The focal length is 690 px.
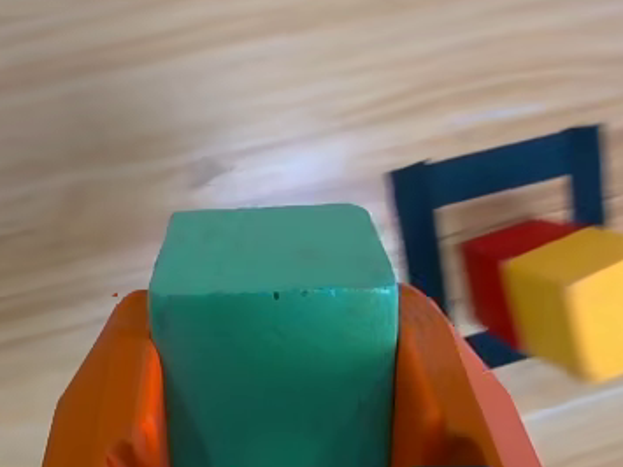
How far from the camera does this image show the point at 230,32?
0.278 m

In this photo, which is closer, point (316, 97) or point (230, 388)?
point (230, 388)

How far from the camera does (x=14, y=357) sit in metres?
0.274

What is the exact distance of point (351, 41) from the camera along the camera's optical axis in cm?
29.1

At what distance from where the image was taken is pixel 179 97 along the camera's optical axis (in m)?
0.276

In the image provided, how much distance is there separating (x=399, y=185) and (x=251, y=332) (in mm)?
199

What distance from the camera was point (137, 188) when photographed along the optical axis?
277 millimetres

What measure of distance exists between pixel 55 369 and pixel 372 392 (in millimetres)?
198

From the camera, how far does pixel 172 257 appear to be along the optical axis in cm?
12.7

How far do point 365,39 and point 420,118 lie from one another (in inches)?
1.60

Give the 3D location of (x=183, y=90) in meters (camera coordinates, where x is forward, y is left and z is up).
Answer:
(0.276, 0.051, 0.057)

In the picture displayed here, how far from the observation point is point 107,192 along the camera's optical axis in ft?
0.899

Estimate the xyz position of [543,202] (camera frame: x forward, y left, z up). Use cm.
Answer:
(32.7, -10.3, 1.3)

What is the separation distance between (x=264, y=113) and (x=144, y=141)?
50 millimetres

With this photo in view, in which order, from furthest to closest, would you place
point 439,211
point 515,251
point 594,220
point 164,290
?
point 594,220
point 439,211
point 515,251
point 164,290

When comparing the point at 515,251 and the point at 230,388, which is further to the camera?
the point at 515,251

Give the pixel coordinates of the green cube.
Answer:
[276,329]

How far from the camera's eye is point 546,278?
25.5cm
